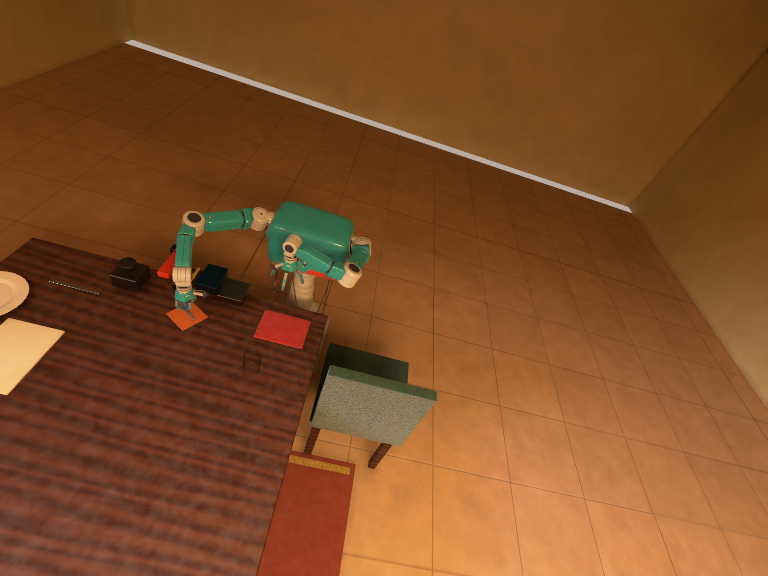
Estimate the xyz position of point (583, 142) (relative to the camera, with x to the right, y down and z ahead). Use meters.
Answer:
(3.109, -2.268, 5.885)

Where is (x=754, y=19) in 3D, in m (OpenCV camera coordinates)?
(4.587, -3.324, 4.674)

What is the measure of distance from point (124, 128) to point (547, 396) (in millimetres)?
4895

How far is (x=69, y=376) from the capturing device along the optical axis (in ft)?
4.84

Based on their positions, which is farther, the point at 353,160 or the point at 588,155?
the point at 588,155

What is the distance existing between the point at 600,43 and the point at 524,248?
9.863 ft

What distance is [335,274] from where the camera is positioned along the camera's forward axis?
5.557ft

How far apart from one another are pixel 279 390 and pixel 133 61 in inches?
222.47

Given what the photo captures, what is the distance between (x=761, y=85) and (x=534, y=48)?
285.8 centimetres

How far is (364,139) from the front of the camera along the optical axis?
542.4cm

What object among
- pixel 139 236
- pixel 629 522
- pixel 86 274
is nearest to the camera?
pixel 86 274

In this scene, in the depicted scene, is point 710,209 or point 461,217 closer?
point 461,217

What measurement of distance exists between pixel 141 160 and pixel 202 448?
3.37 meters

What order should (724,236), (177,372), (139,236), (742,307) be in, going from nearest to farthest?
(177,372) → (139,236) → (742,307) → (724,236)

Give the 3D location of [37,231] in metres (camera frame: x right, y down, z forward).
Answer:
(-2.566, -0.418, 2.796)

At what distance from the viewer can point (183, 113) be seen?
4512mm

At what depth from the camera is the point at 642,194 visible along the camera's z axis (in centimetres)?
630.2

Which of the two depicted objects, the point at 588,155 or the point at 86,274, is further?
the point at 588,155

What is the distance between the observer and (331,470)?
7.270 feet

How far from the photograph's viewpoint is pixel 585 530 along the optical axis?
7.951 ft

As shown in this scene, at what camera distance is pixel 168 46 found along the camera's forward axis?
5522mm

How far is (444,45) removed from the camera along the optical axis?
203.93 inches

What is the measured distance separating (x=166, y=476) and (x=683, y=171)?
282.11 inches
